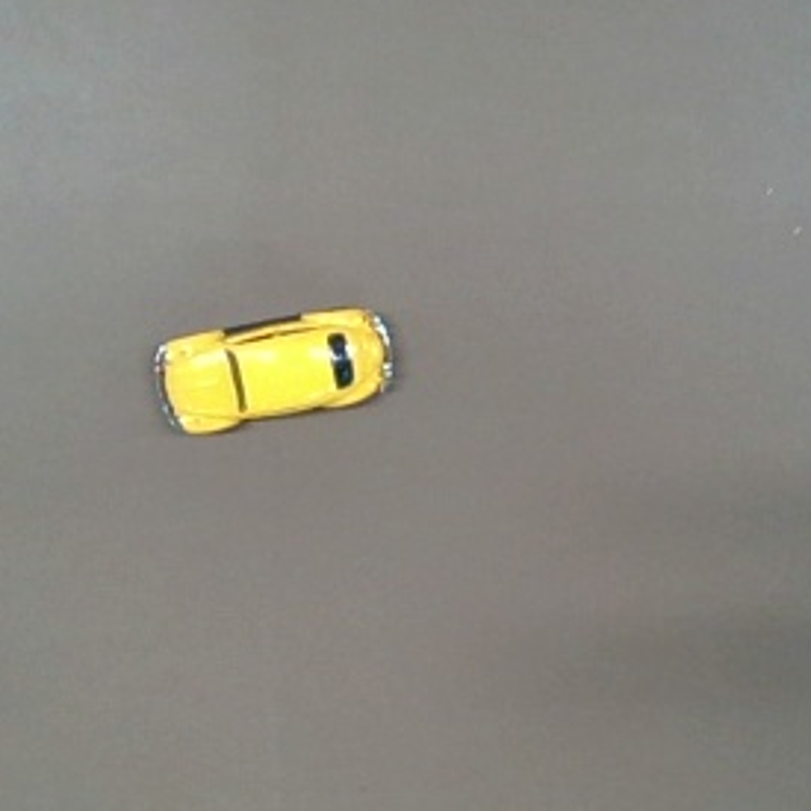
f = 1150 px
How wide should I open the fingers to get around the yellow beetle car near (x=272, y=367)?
Close to 4.3 cm.
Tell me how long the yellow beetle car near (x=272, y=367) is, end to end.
About 11.1 cm, I think.
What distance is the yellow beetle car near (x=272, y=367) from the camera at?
About 52.8 cm from the camera.
